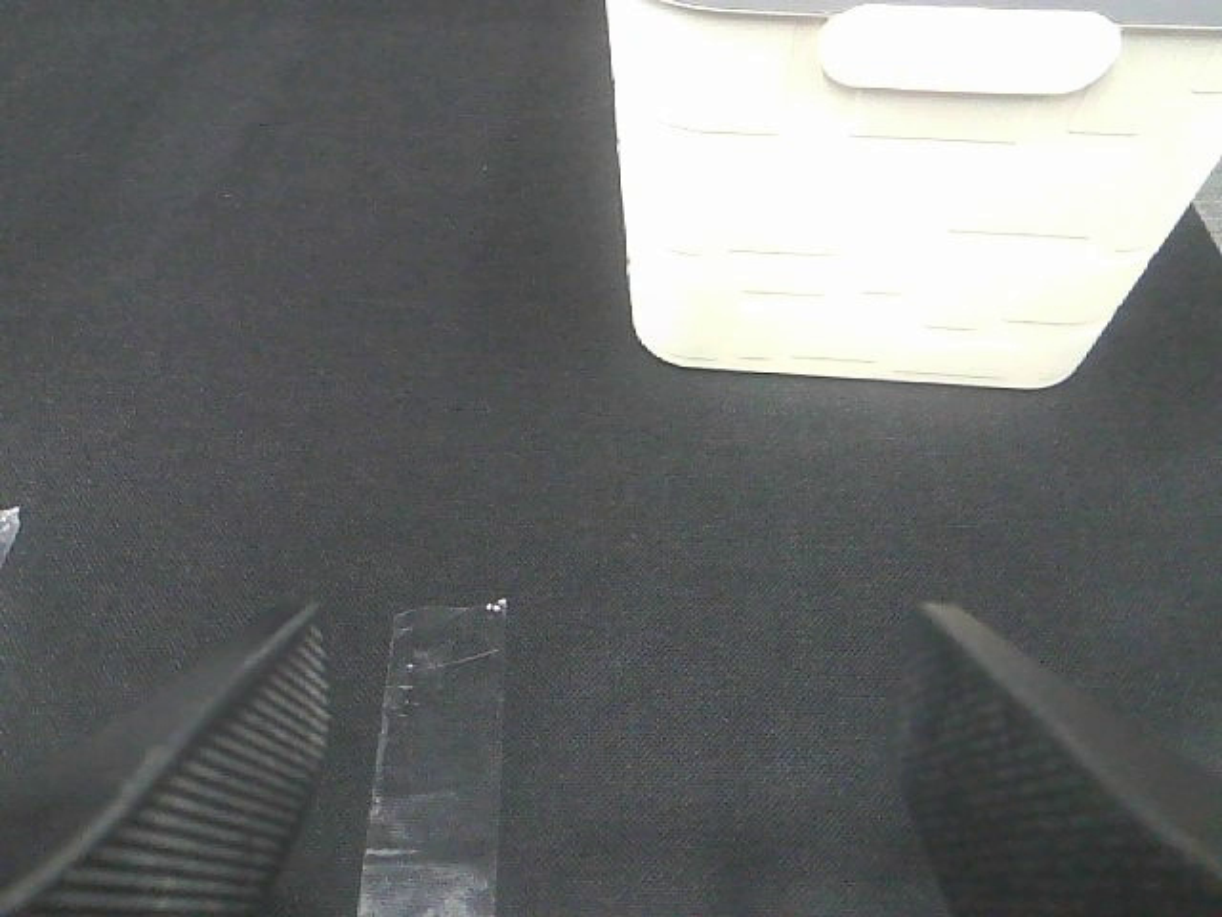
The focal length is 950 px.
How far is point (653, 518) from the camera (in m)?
0.39
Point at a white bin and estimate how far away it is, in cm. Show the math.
Position in the image: (881, 209)
Endpoints: (621, 194), (1196, 194)
Size in pixels = 1196 - 621 = 575 px
Physical size: about 19.9 cm
Distance = focal length * physical size / size in pixels = 950 * 19.9 / 575 = 32.9 cm
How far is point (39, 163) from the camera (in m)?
0.52
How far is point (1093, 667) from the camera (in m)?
0.35
